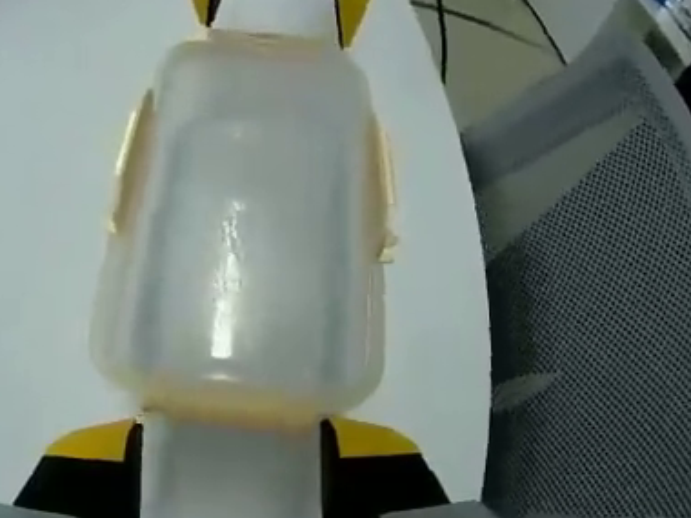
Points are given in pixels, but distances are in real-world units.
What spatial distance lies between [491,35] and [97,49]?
2.096 m

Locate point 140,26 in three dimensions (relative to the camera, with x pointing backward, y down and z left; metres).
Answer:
(-0.253, -0.203, 0.164)

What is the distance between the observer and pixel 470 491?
0.203m

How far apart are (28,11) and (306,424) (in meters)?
0.454

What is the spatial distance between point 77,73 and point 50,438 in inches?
10.54

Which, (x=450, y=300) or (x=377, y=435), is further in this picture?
(x=450, y=300)

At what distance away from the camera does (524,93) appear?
9.89 inches

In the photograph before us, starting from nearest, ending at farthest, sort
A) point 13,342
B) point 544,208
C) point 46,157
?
1. point 13,342
2. point 46,157
3. point 544,208

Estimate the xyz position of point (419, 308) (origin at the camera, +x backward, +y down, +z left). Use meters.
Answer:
(-0.233, 0.030, -0.046)

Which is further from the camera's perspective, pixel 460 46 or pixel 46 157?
pixel 460 46

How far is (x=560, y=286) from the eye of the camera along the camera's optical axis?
0.775ft

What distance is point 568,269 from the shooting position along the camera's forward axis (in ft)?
0.767

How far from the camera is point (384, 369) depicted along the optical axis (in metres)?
0.214

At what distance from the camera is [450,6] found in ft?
5.690

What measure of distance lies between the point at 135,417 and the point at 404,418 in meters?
0.148

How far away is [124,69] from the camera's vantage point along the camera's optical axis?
234 millimetres

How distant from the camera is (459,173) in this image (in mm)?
278

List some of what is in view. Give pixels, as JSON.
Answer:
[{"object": "mesh office chair", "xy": [619, 297]}, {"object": "clear plastic container", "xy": [239, 231]}]
